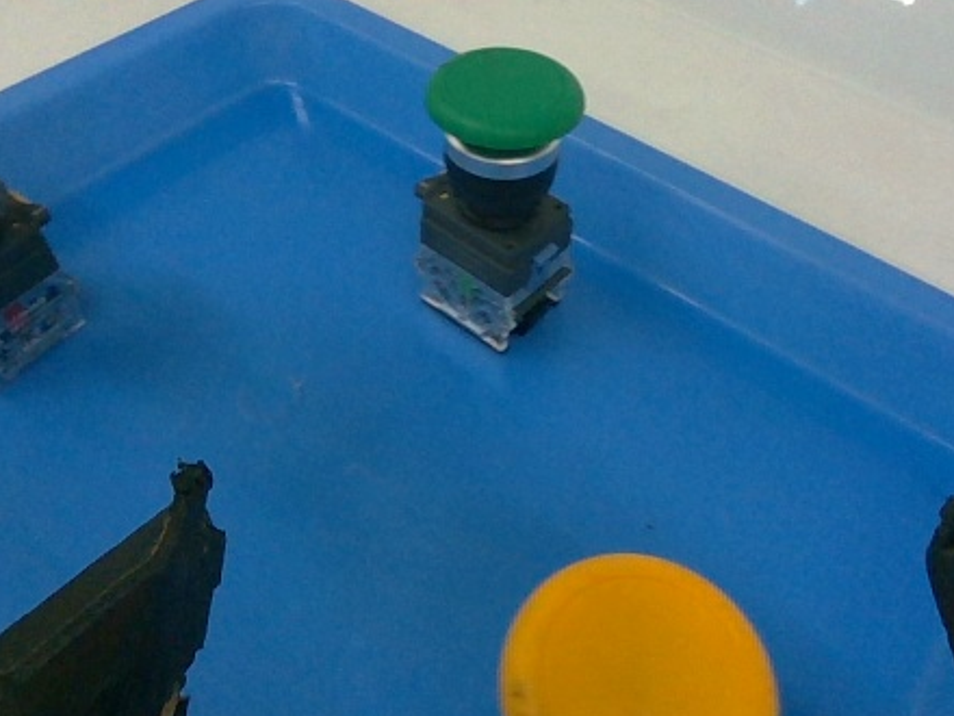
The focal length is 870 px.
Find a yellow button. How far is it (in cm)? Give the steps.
Location: (640, 680)
Endpoints: (501, 692), (777, 692)
Apparent size = 777 - 501 = 276 px
Real size: about 3.8 cm
Distance from the camera = focal length * real size / apparent size = 870 * 3.8 / 276 = 12.0 cm
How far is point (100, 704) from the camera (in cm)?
7.6
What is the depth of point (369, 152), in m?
0.308
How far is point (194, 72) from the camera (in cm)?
30.8
